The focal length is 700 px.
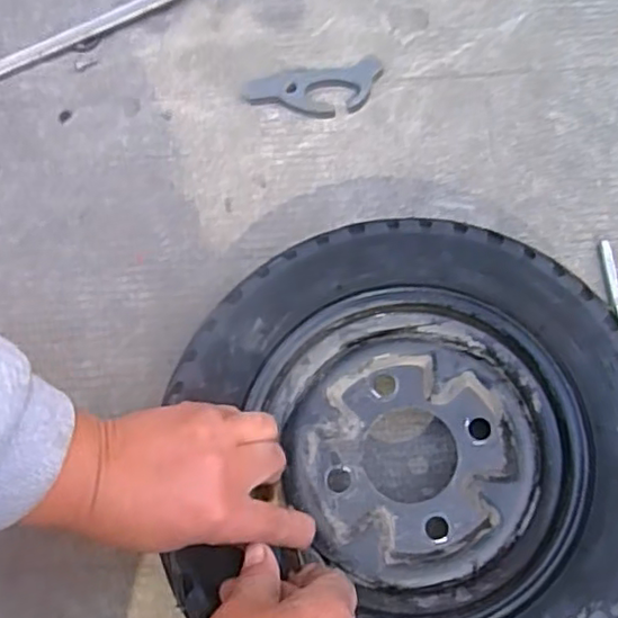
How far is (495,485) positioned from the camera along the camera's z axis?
0.433m

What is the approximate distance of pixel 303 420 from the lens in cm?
45.9

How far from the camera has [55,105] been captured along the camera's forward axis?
25.35 inches

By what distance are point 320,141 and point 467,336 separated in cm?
23.1

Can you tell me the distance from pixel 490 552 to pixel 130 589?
24.9cm

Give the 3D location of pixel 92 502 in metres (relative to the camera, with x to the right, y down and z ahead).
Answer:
(-0.107, 0.097, 0.359)

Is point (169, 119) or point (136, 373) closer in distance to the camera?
point (136, 373)

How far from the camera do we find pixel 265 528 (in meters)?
0.379

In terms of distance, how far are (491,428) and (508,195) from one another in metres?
0.206

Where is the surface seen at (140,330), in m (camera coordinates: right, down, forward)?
(-0.131, 0.017, 0.560)

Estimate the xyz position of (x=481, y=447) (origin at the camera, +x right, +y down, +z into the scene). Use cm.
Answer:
(11.3, 9.1, 44.6)

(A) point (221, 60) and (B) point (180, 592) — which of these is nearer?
(B) point (180, 592)

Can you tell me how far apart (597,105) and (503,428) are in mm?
307

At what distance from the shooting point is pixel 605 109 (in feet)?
1.887

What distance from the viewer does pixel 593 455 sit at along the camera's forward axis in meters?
0.407

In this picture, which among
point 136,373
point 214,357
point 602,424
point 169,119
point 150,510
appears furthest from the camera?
point 169,119

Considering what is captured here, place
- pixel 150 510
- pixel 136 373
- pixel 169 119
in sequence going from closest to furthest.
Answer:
pixel 150 510 < pixel 136 373 < pixel 169 119

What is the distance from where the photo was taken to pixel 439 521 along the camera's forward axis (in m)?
0.433

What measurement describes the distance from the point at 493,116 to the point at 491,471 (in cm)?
30.9

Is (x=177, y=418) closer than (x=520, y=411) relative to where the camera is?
Yes

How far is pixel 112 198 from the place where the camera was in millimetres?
601

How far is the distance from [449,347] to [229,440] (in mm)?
172

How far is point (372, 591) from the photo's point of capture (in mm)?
418
